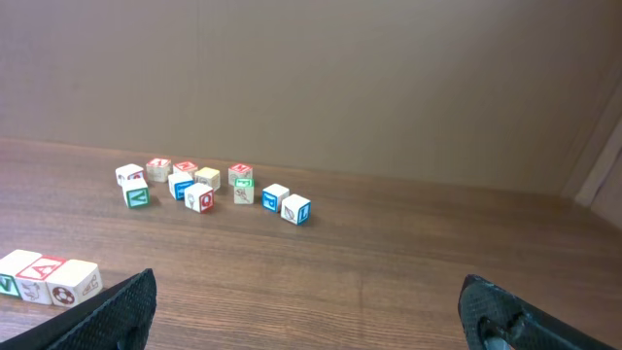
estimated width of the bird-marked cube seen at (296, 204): 4.1 cm
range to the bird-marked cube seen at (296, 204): 45.3 cm
